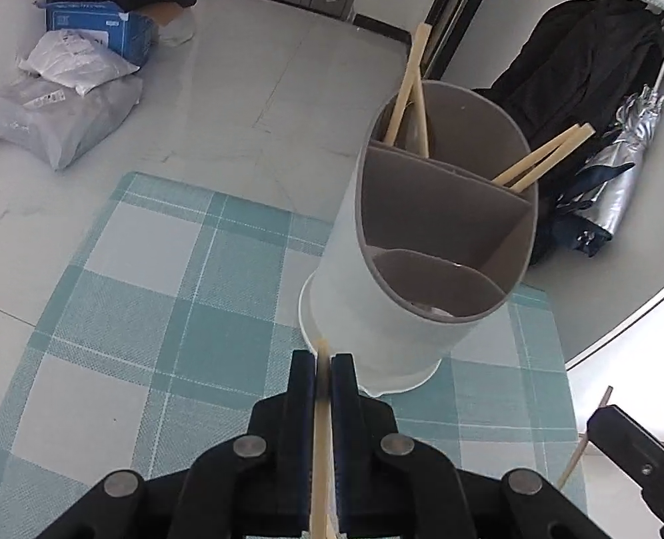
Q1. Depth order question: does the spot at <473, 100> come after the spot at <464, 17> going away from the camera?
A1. no

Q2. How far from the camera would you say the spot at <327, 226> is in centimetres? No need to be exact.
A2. 37 cm

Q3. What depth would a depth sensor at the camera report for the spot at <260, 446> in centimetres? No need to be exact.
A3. 8 cm

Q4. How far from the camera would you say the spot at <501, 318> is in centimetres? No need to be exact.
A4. 37 cm

